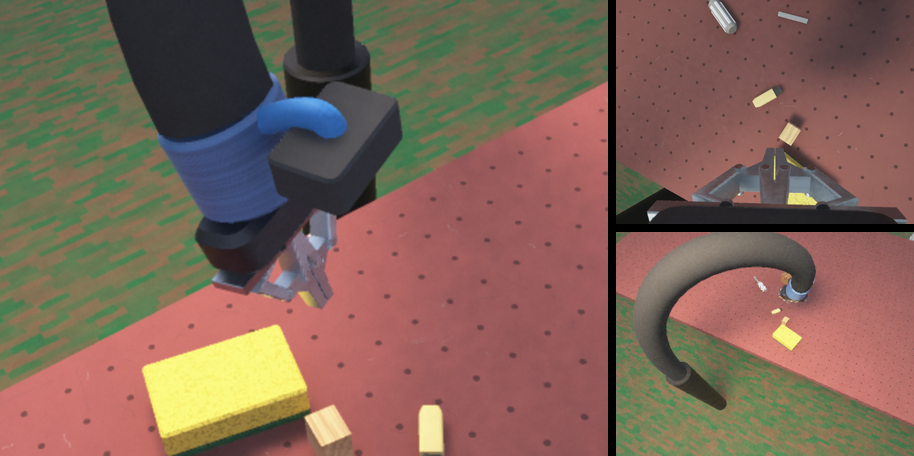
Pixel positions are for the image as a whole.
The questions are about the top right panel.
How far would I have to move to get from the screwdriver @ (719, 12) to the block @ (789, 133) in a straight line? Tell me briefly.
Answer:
Estimated: 21.6 cm.
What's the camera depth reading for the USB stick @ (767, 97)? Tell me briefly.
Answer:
Close to 24.5 cm.
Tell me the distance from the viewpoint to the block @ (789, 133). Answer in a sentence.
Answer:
The block @ (789, 133) sits about 22.5 cm away.
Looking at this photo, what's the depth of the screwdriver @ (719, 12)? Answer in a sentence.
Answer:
The camera is 24.9 cm from the screwdriver @ (719, 12).
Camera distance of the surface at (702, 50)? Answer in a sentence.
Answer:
I'd estimate 27.9 cm.
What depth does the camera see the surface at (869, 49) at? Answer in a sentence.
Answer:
I'd estimate 22.5 cm.
